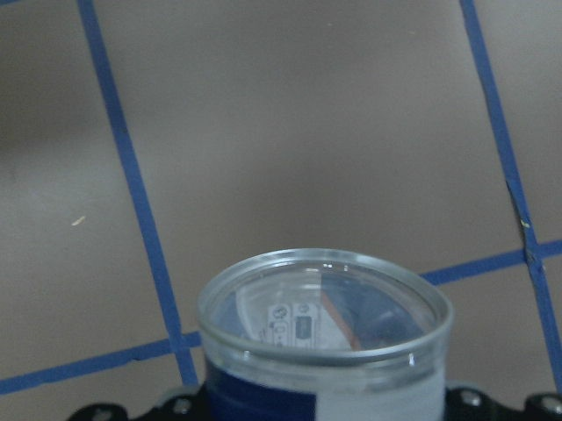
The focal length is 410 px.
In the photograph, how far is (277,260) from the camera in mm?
212

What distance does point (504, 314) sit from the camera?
0.27 m

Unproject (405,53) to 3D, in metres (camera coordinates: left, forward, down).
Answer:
(-0.080, 0.265, -0.104)

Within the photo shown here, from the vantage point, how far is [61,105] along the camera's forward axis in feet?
0.84

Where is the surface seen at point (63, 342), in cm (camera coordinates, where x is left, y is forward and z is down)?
(14.0, 26.0, 8.4)

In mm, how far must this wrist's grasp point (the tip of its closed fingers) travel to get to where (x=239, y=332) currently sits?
50

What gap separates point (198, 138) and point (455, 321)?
0.21 meters

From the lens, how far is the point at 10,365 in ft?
0.85

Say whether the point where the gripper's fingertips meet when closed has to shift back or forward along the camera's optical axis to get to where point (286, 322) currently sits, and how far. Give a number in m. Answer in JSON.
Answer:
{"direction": "forward", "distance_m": 0.035}

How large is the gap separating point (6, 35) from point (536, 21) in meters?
0.34

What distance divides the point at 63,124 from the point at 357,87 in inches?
7.45

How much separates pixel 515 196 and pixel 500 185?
0.01 metres

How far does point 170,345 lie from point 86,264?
2.94 inches

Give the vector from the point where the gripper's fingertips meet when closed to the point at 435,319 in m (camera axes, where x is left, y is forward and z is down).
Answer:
(-0.076, 0.075, 0.005)

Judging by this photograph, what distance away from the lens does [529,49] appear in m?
0.27

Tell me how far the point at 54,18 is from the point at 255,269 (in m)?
0.20

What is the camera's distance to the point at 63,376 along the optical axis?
10.24 inches

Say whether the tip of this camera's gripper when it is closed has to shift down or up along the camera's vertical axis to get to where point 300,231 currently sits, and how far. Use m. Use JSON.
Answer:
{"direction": "up", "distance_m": 0.045}

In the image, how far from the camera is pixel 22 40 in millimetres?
256

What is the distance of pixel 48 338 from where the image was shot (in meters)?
0.26

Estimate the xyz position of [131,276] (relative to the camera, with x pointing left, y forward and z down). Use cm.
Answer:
(9.6, 26.1, 4.1)

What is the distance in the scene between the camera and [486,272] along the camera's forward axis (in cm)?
26.9
